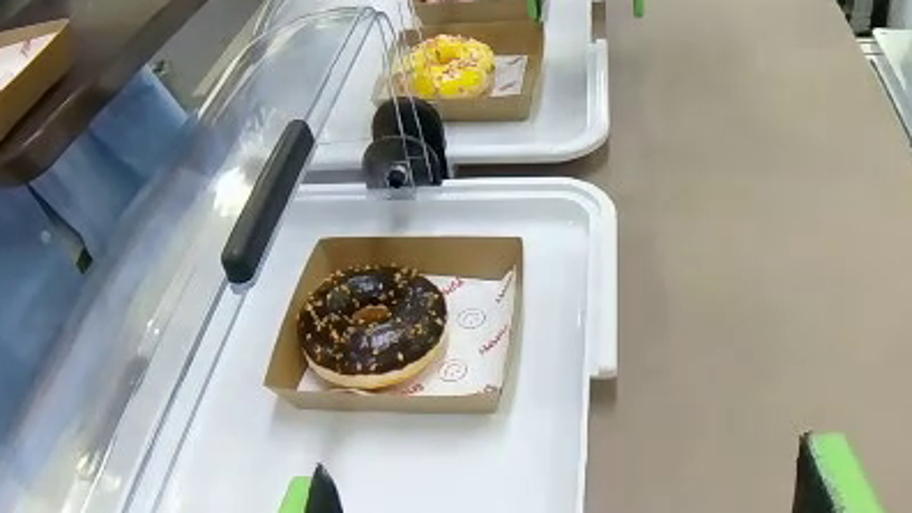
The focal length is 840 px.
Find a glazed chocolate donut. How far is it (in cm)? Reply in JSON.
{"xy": [369, 327], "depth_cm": 49.9}
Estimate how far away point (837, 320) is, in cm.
50.4
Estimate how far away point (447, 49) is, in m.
0.747
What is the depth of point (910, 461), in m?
0.419
